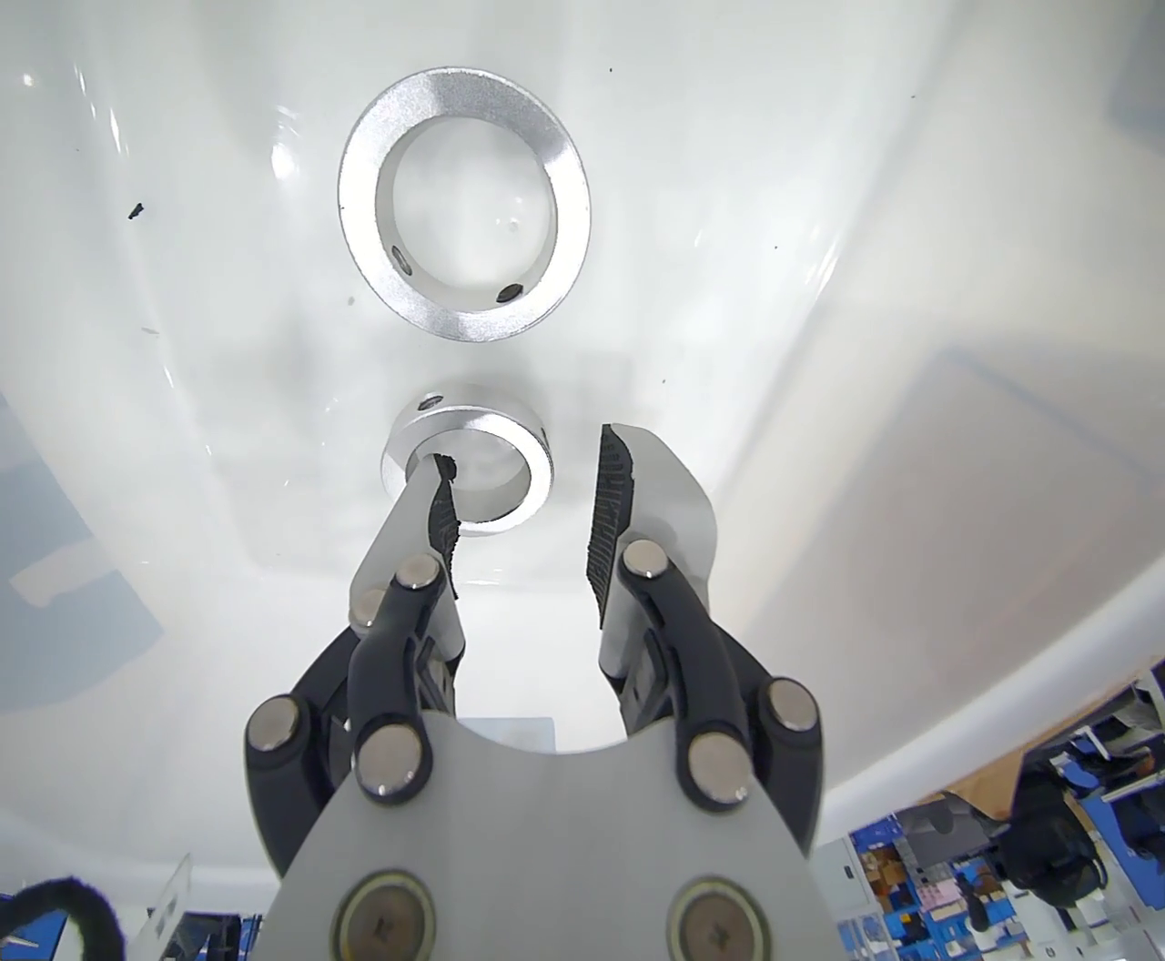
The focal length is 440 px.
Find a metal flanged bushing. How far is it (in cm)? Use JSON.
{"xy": [422, 98], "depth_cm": 7.5}
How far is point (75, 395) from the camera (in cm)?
11.6
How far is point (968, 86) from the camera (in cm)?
8.9
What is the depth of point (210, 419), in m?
0.125
